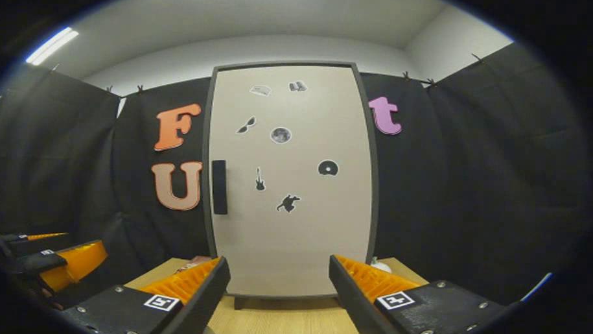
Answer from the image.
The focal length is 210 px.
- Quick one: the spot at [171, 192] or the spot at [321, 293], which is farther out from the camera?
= spot at [171, 192]
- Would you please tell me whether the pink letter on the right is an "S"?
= No, it isn't.
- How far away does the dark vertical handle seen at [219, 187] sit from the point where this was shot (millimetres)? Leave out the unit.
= 409
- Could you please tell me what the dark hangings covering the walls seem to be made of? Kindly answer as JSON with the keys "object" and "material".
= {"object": "dark wall hangings", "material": "fabric"}
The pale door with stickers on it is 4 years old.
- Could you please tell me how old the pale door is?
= 4 years old.
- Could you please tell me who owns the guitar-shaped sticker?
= I'm sorry, but the photo can't show who owns the guitar-shaped sticker.
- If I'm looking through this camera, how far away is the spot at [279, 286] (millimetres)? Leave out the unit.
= 402
